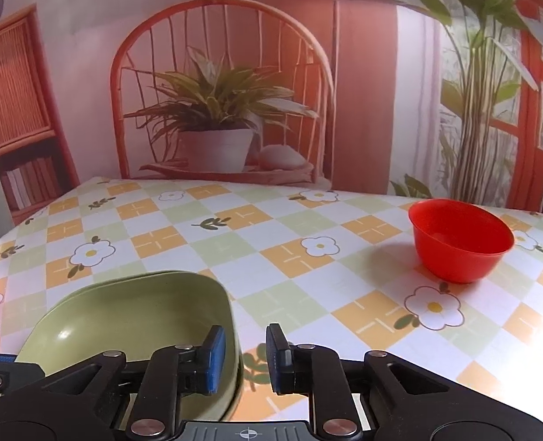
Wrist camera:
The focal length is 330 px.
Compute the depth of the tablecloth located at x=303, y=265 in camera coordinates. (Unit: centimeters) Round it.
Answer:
Around 32 centimetres.
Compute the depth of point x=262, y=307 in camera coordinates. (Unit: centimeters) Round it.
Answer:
Around 27 centimetres.
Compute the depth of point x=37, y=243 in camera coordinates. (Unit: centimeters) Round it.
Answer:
Around 37 centimetres.
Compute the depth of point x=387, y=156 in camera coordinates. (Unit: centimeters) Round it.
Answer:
Around 59 centimetres.
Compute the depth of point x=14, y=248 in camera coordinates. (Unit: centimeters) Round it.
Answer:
Around 36 centimetres.
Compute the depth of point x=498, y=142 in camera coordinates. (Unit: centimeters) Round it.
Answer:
Around 53 centimetres.
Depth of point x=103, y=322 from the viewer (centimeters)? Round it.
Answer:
Its depth is about 18 centimetres.
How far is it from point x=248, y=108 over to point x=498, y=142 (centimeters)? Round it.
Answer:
Close to 50 centimetres.
